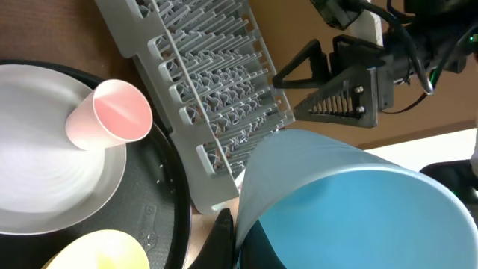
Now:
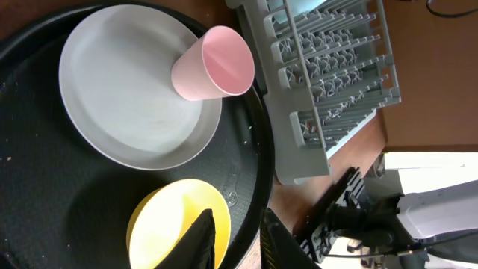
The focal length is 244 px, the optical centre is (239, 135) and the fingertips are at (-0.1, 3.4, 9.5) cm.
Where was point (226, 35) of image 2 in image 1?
[119, 87]
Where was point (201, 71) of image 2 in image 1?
[96, 123]
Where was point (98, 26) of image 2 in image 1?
out of view
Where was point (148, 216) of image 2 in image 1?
out of view
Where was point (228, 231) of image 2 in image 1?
out of view
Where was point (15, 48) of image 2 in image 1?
out of view
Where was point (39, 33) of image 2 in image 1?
out of view
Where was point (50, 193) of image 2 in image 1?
out of view
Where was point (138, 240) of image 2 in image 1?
out of view
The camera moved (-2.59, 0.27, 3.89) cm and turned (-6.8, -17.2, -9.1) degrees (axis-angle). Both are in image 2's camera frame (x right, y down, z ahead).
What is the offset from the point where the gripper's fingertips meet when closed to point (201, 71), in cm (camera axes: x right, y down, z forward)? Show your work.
In image 1: (96, 123)
Lens distortion: small, but there's too little parallax to triangulate reliably
Depth by eye ≈ 24.8 cm
Right of the camera = (x − centre x) × depth ÷ focal length = (201 − 239) × 24.8 ÷ 244 = -3.9 cm
Down from the camera = (y − centre y) × depth ÷ focal length = (71 − 135) × 24.8 ÷ 244 = -6.5 cm
Offset = (right, down, depth) − fingertips = (-3.9, -6.5, 24.8) − (-0.1, 3.4, 9.5) = (-3.8, -9.9, 15.3) cm
If I closed now, would that point be between the fingertips? no
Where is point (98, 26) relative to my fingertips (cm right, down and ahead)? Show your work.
In image 1: out of view, so can't triangulate
Depth by eye ≈ 24.9 cm
Right of the camera ≈ -14.6 cm
Down from the camera ≈ -11.3 cm
Offset = (right, down, depth) − fingertips = (-14.6, -11.3, 24.9) − (-0.1, 3.4, 9.5) = (-14.5, -14.7, 15.4) cm
If I closed now, would that point be between the fingertips? no
